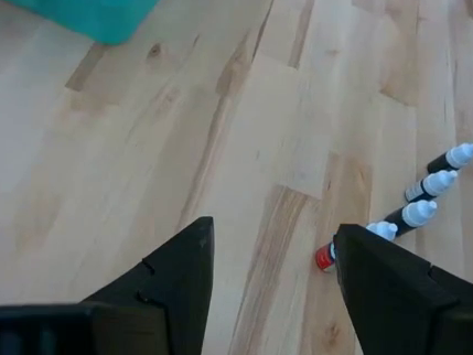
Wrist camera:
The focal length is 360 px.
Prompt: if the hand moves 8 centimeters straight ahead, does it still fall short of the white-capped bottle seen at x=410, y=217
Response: Yes

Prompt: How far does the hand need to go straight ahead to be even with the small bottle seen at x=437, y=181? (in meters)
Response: To be level with the small bottle seen at x=437, y=181, the gripper must still advance 0.165 meters.

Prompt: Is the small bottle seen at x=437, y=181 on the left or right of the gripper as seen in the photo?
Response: Compared with the jaws, the small bottle seen at x=437, y=181 is off to the right.

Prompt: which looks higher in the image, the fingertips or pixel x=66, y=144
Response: In the image, pixel x=66, y=144 appears higher than the fingertips.

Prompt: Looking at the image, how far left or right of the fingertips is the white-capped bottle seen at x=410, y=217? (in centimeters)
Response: Lining my fingers up with the white-capped bottle seen at x=410, y=217 takes a sideways move of 11.2 centimeters to the right.

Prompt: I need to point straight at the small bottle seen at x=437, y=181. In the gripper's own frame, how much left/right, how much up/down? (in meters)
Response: The in-plane displacement from the gripper axis to the small bottle seen at x=437, y=181 amounts to 0.141 meters to the right and 0.047 meters down.

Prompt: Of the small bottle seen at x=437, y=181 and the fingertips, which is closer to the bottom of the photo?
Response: The fingertips are nearer the bottom of the photo than the small bottle seen at x=437, y=181.

